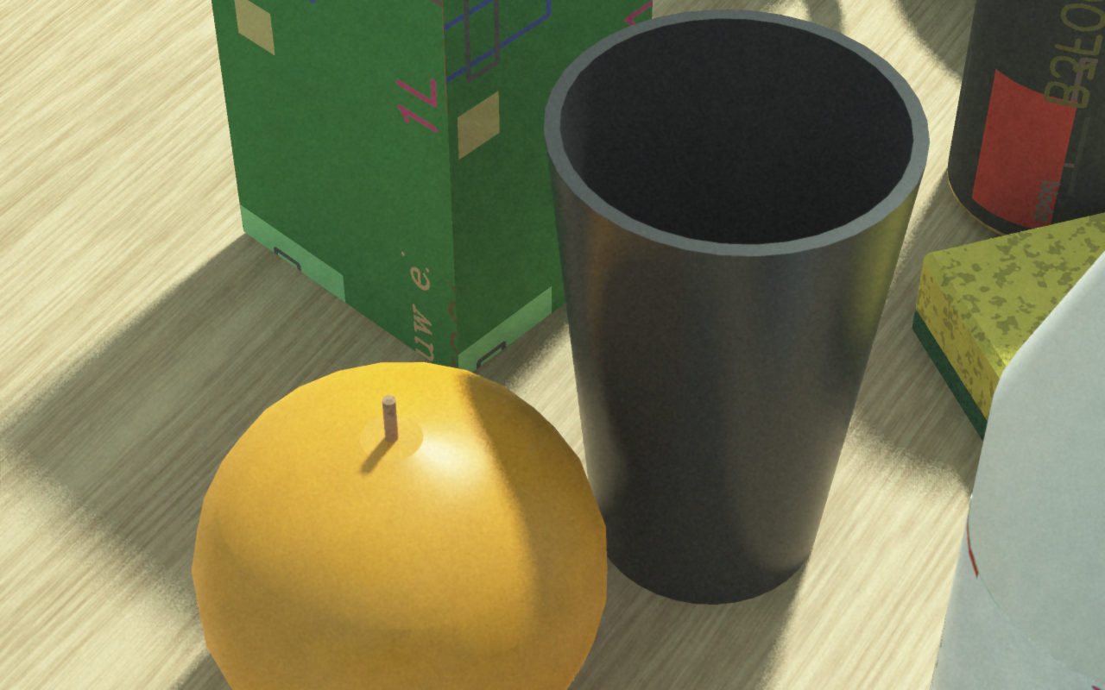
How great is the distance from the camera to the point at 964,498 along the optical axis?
483 mm

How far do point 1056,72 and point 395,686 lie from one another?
22.3cm

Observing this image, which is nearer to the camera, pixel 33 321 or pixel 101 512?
pixel 101 512

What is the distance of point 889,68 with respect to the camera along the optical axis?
1.348ft

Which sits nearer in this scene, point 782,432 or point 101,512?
point 782,432

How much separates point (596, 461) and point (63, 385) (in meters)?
0.140

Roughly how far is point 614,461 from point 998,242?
0.125 meters

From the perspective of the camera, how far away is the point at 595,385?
1.393 ft

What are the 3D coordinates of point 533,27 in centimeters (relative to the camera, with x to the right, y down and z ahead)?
(-0.4, -6.8, 45.7)

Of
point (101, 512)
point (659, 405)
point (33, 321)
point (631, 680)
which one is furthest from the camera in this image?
point (33, 321)

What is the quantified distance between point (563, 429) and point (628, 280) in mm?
114

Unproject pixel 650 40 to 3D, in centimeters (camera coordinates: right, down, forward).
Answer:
(1.9, -6.0, 42.1)

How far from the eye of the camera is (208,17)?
0.610m

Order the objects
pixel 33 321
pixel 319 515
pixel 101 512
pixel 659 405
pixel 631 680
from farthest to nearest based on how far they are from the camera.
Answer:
pixel 33 321, pixel 101 512, pixel 631 680, pixel 659 405, pixel 319 515

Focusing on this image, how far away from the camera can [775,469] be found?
42.7 cm

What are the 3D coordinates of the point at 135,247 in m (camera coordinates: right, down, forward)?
(-0.106, -0.025, 0.542)

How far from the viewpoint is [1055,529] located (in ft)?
0.974

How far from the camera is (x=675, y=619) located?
1.507 ft

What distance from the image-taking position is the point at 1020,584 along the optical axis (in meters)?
0.309

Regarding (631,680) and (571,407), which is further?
(571,407)

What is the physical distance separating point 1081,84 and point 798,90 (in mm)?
103

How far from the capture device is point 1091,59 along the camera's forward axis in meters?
0.493

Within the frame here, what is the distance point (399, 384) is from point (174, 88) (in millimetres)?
210
